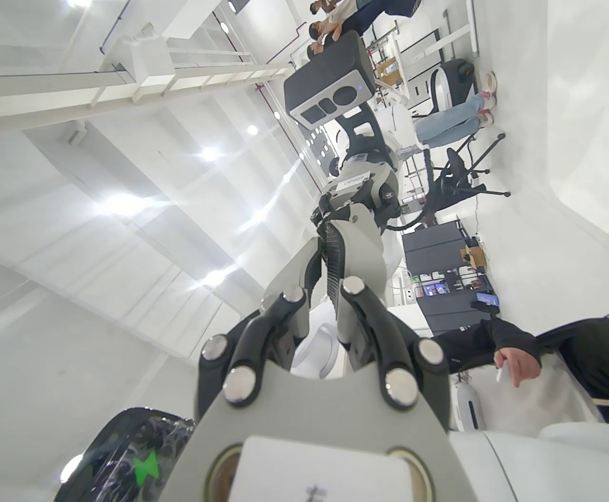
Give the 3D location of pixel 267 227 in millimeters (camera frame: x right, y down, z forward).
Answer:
(-1509, -196, 5800)

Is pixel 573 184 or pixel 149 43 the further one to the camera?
pixel 149 43

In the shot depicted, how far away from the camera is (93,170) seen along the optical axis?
381.1 cm

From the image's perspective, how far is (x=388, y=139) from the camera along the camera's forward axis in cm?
23.3

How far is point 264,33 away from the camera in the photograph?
5.77 metres

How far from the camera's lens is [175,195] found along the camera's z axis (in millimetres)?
4425

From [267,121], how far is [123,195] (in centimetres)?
425.2

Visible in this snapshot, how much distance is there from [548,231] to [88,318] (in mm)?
6209

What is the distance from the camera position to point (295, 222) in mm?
6529

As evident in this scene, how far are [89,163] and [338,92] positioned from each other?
567.3 centimetres

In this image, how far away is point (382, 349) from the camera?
6.5 centimetres

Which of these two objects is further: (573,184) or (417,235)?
(417,235)

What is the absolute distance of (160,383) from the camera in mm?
3960

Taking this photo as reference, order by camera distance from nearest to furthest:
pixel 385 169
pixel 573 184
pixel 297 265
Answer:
pixel 297 265 < pixel 385 169 < pixel 573 184

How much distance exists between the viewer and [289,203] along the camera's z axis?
21.332 ft

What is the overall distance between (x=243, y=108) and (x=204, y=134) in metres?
1.62

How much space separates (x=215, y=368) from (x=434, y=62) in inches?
145.16

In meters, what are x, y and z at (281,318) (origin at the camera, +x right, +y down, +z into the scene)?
(-0.015, 0.030, 0.077)

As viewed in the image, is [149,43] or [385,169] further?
[149,43]

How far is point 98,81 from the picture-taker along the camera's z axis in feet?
12.62

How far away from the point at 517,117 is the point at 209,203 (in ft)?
17.15

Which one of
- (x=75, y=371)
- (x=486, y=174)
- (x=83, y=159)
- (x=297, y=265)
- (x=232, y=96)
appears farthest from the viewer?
(x=232, y=96)

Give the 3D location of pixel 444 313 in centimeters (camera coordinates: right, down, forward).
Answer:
(260.8, 169.8, 454.1)
